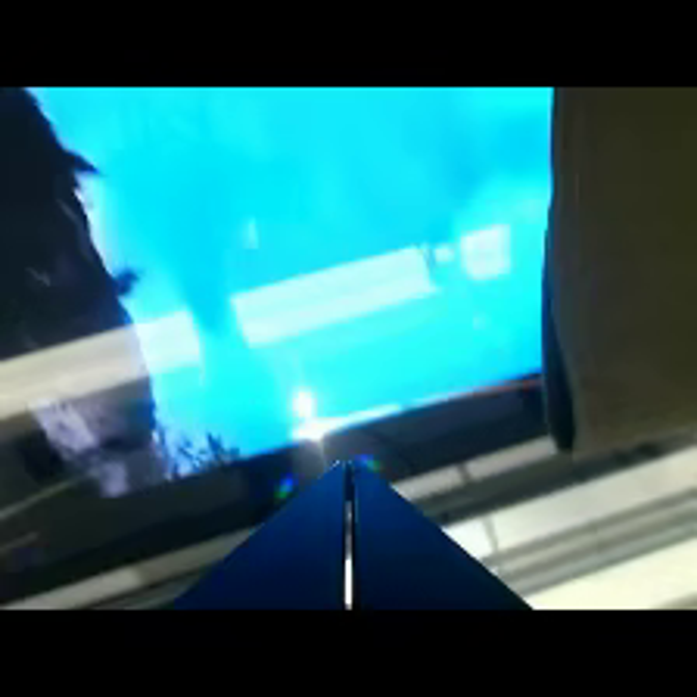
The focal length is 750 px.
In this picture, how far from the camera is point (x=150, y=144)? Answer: 251 millimetres.
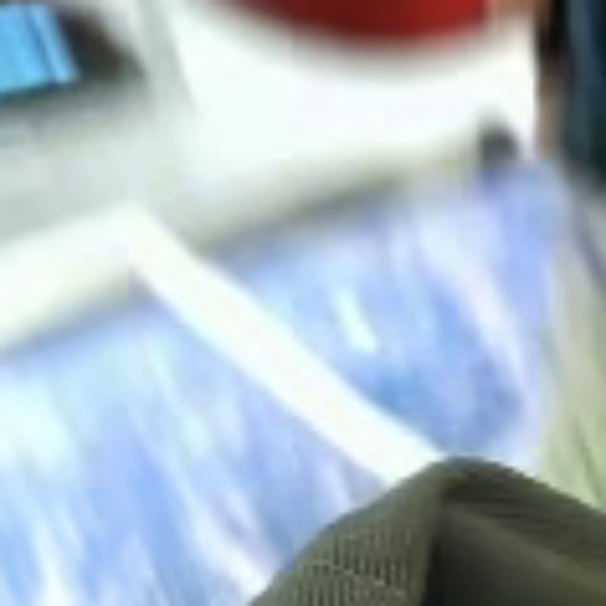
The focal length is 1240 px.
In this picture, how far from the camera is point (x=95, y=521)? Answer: 871 millimetres.
